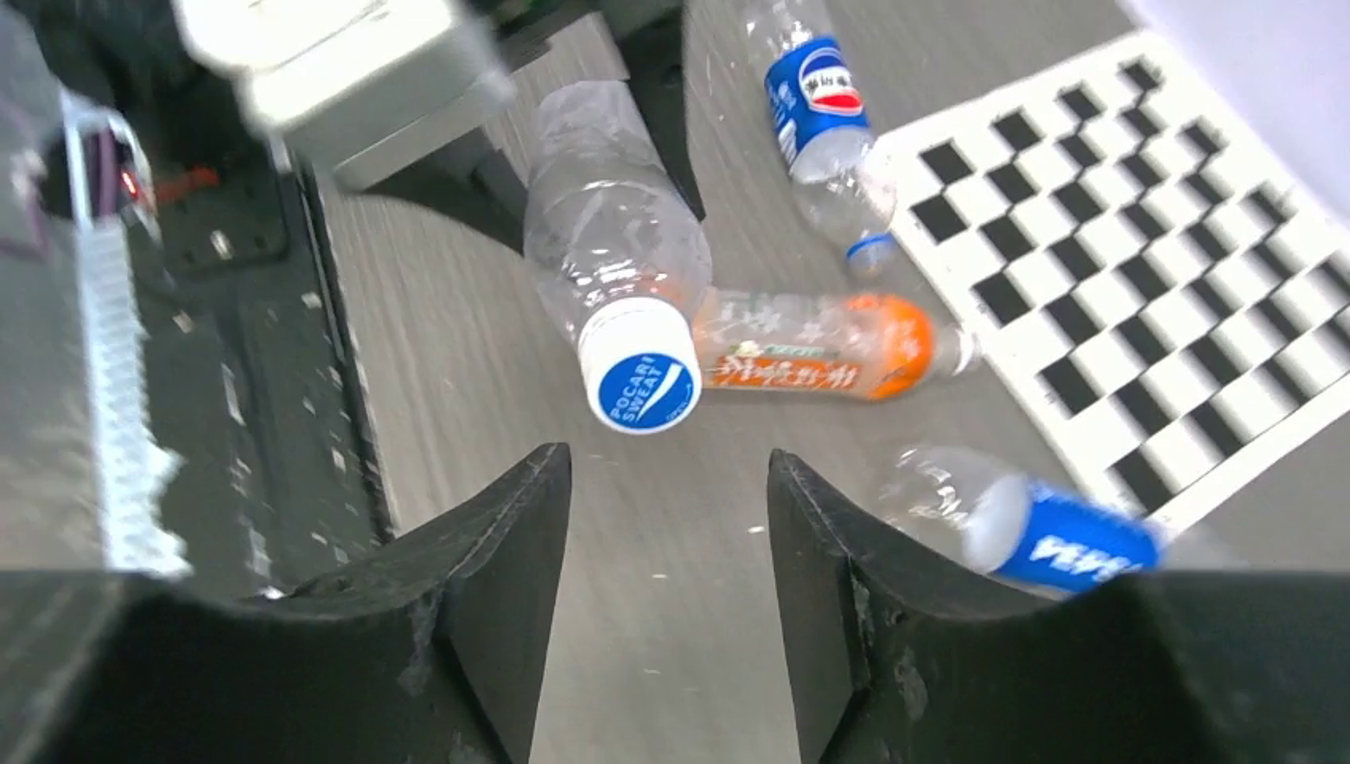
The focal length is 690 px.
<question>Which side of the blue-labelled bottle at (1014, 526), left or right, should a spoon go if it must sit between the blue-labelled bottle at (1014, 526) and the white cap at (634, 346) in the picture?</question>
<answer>Left.</answer>
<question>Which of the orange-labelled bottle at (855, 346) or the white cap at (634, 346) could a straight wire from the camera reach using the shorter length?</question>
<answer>The white cap.</answer>
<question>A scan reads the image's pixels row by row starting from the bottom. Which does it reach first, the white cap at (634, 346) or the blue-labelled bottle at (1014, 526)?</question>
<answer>The blue-labelled bottle.</answer>
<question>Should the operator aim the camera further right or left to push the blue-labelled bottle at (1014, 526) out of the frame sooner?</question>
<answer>Left.</answer>
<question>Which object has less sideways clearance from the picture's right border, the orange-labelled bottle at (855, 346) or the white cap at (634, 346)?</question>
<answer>The orange-labelled bottle.</answer>
